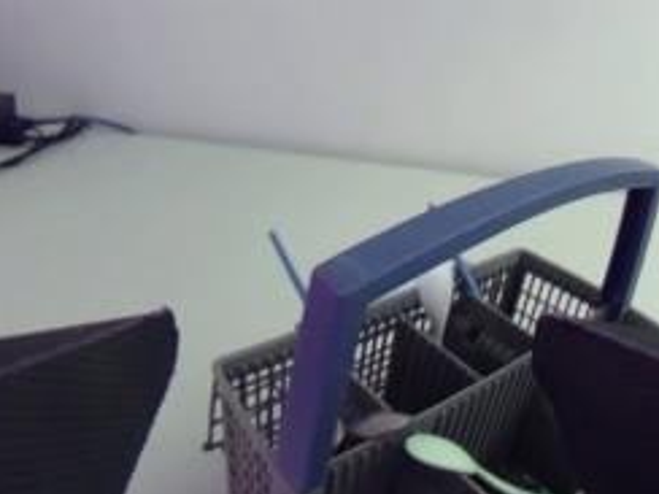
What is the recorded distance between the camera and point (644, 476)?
71 mm

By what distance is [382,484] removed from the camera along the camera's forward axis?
24.9 cm

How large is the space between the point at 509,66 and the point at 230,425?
0.60m

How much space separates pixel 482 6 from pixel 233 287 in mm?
449

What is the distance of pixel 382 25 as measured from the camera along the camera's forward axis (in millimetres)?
709

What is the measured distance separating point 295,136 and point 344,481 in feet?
2.01

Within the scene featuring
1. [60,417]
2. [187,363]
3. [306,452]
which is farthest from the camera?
[187,363]

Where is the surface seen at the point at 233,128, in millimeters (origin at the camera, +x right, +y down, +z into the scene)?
(-129, -157, 799)

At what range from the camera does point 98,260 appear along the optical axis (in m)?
0.54

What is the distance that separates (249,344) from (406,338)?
17.5 centimetres

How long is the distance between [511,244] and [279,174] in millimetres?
287

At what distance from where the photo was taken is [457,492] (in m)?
0.23

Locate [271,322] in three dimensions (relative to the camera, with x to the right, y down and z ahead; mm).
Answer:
(-47, 61, 489)

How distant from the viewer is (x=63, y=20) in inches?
29.33

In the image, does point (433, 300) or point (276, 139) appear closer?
point (433, 300)

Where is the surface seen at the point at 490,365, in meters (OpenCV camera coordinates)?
(0.090, 0.069, 0.335)

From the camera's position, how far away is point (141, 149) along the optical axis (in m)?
0.77

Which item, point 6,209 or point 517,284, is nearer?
point 517,284

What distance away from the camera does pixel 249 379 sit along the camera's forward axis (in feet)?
0.93

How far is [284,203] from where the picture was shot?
2.198ft

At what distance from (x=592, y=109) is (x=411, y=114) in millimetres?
240

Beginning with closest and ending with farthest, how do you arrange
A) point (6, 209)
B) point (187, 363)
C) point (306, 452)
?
point (306, 452), point (187, 363), point (6, 209)

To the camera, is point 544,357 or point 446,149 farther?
point 446,149
